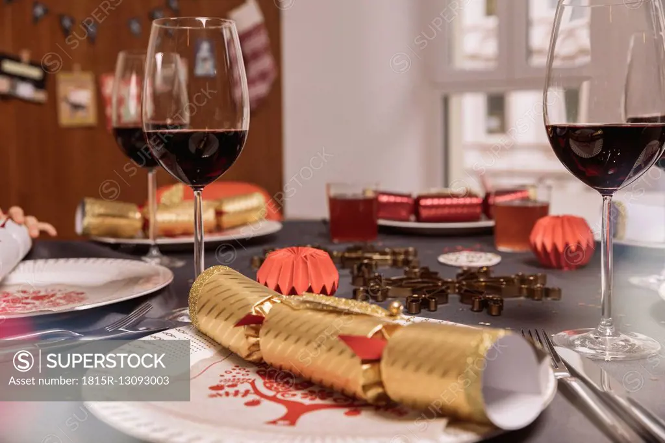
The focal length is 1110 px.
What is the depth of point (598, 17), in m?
0.93
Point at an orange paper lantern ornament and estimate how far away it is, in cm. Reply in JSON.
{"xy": [299, 271], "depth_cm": 101.9}
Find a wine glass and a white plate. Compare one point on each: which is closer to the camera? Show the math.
Wine glass: pixel (196, 105), depth ≈ 102.9 cm
White plate: pixel (206, 238), depth ≈ 136.2 cm
Depths: 102.9 < 136.2
Closer to the camera: wine glass
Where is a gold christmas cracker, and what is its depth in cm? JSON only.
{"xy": [330, 359], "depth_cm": 77.5}
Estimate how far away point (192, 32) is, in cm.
101.7
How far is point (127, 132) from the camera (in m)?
1.39
